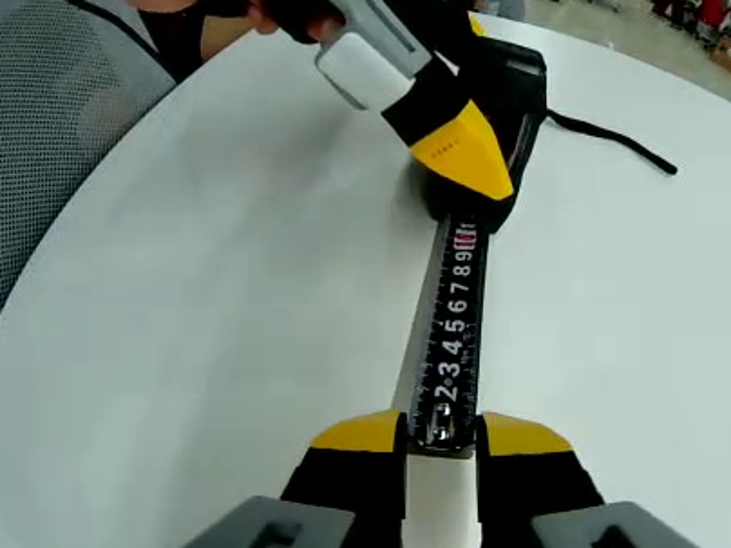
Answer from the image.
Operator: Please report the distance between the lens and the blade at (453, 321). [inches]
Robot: approx. 5.8 inches
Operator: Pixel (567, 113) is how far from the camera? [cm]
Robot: approx. 26.0 centimeters
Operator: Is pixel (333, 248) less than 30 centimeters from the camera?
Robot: yes
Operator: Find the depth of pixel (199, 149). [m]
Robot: approx. 0.239 meters
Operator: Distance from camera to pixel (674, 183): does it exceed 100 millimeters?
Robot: yes
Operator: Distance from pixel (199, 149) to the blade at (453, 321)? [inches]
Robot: approx. 8.0 inches
